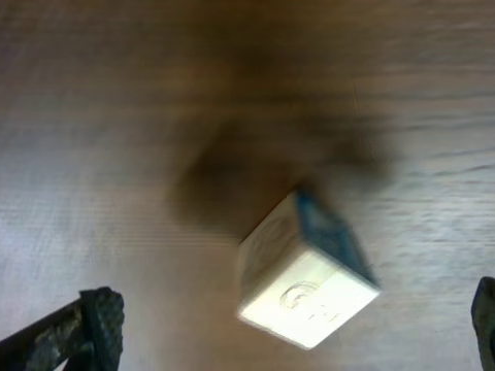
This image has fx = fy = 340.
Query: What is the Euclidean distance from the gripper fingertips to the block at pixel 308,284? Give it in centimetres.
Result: 1.2 cm
